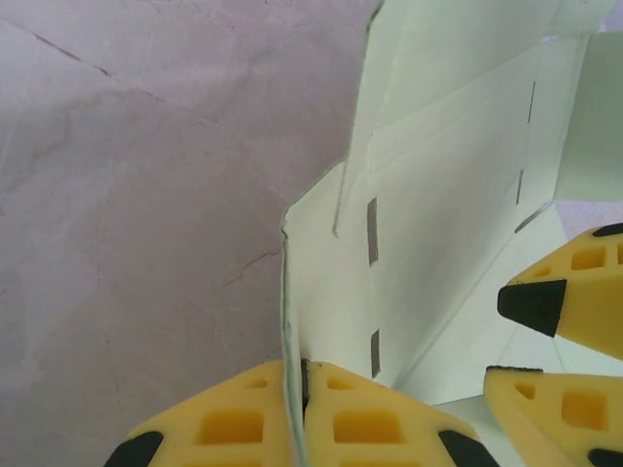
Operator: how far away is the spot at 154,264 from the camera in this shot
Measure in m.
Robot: Around 0.106 metres.
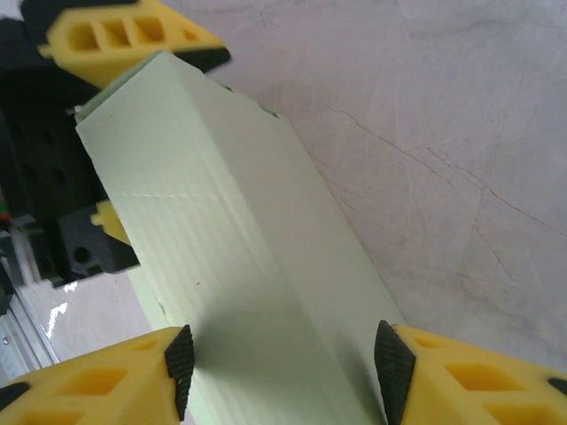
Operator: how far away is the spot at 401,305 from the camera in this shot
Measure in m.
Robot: Around 0.171 metres.
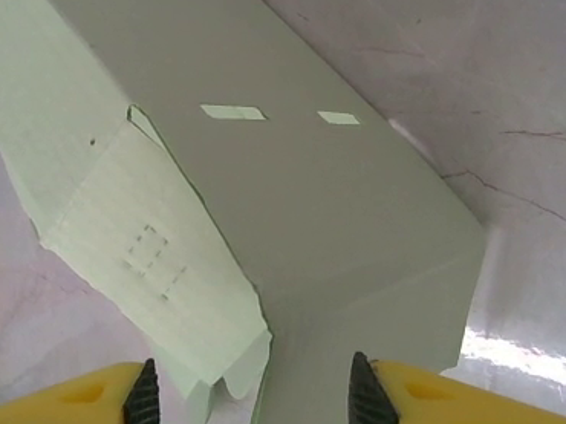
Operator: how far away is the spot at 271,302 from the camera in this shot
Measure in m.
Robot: Around 0.100 metres.
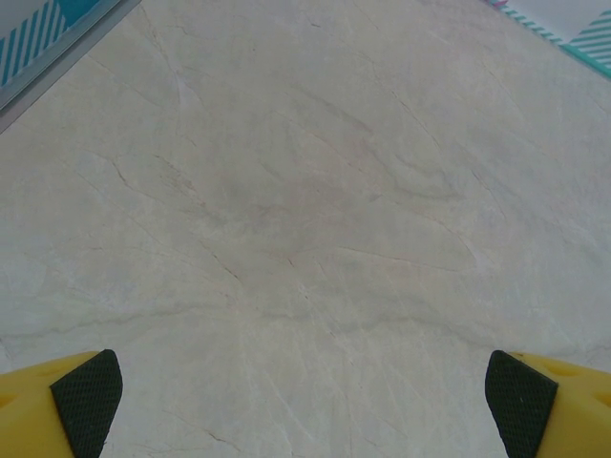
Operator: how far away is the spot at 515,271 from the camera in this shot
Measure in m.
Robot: Around 0.315 metres.
